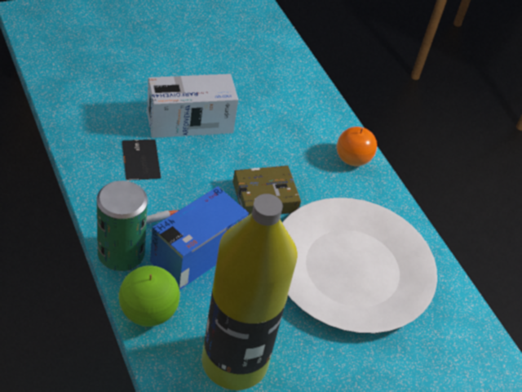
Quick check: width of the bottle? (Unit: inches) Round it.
3 inches
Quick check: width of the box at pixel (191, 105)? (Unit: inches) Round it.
4 inches
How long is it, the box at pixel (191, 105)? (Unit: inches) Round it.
6 inches
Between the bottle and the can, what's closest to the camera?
The bottle
